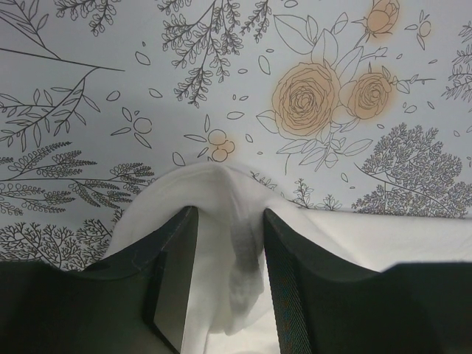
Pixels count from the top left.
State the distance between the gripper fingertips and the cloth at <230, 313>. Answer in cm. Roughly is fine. 9 centimeters
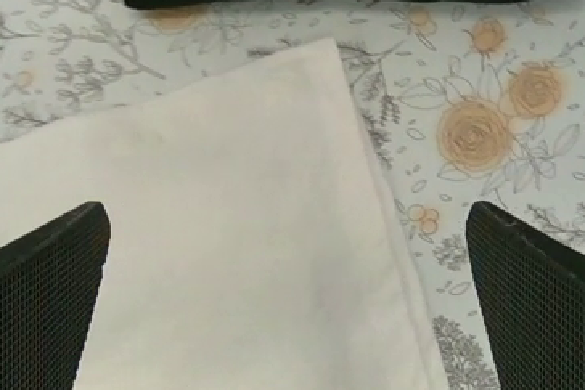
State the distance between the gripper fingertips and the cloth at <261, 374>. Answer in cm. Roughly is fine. 21 centimeters
